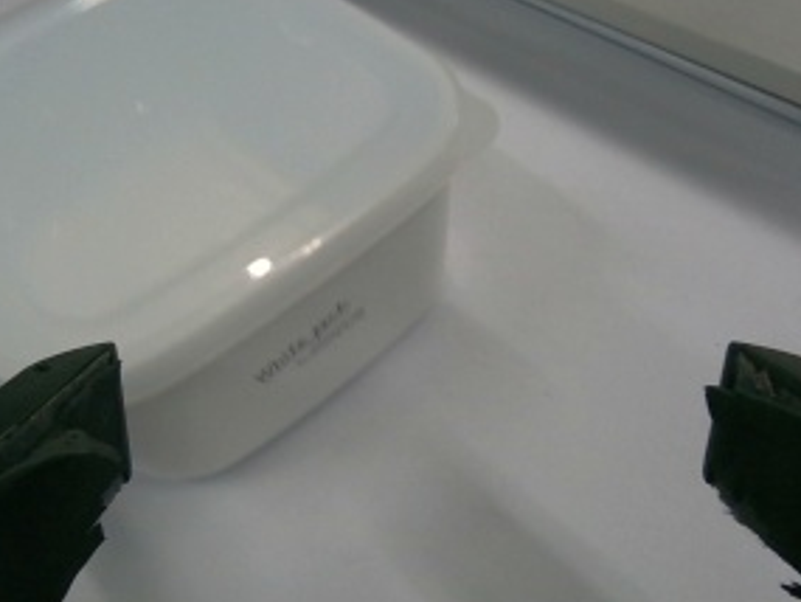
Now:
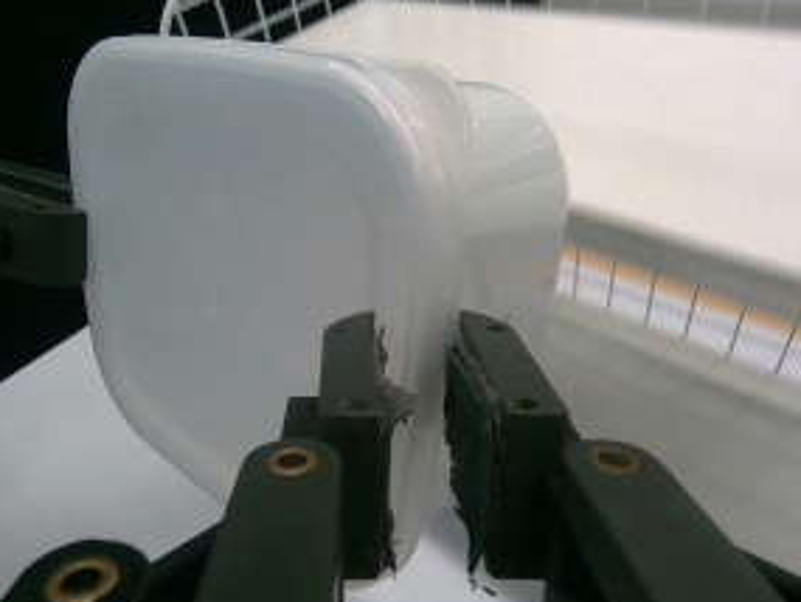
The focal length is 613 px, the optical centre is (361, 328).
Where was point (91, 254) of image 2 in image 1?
moved
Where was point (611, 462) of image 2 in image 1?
on the gripper
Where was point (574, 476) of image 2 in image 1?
on the gripper
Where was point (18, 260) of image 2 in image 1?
moved
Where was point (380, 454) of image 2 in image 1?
on the gripper
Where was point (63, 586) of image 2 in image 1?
on the gripper
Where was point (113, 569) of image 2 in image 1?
on the gripper
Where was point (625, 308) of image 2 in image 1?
out of view
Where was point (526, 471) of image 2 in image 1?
on the gripper
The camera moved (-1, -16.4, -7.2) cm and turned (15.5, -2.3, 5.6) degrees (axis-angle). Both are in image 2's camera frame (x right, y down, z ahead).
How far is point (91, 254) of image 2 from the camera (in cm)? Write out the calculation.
Match in image 1: it moved, so can't triangulate
Depth by eye ≈ 18.4 cm
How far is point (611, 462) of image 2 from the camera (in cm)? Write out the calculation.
Match in image 1: it moves with the camera, so can't triangulate
Depth by eye ≈ 7.1 cm
